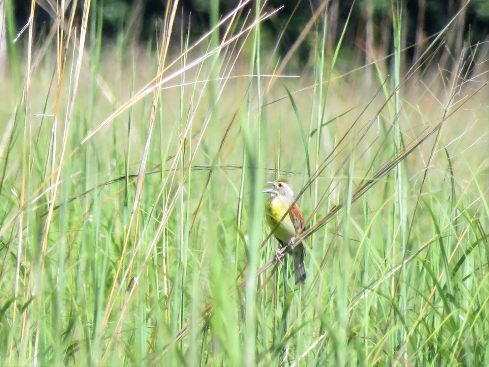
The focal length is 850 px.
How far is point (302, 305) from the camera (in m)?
0.59
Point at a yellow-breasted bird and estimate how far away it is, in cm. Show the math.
Location: (287, 223)
Opposite edges: (274, 180), (302, 282)
Span in the image = sqrt((302 - 274)^2 + (282 - 180)^2) = 106 px
True span ≈ 9.7 cm
Depth = focal length * true span / span in the image = 850 * 9.7 / 106 = 77.8 cm
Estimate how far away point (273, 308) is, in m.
0.61
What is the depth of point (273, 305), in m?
0.61
